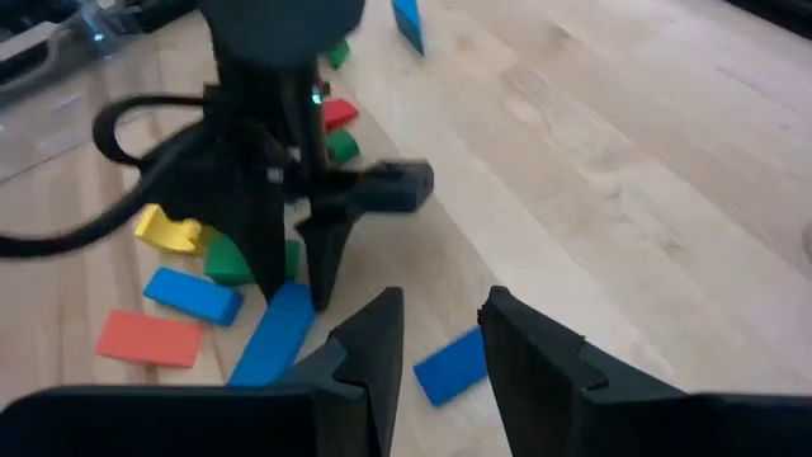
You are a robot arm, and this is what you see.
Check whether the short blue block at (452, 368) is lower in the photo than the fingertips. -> Yes.
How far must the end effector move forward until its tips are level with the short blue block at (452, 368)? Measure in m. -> ~0.09 meters.
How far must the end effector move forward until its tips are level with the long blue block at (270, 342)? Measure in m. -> ~0.13 meters.
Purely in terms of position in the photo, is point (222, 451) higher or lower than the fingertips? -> Lower.
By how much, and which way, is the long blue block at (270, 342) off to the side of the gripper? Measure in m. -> 0.10 meters to the left.
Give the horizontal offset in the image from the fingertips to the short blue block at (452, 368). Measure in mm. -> 13 millimeters to the right.
